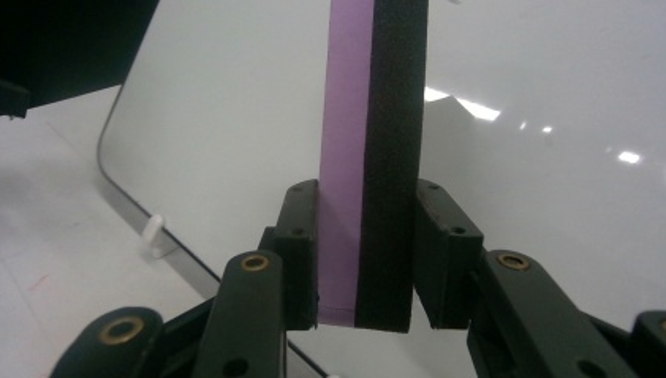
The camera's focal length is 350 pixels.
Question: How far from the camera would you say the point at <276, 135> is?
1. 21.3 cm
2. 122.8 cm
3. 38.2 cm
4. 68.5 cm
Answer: 1

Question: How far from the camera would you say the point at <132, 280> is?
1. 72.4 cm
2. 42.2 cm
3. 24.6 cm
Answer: 3

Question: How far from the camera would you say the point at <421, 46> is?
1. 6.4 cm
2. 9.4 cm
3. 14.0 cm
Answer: 2

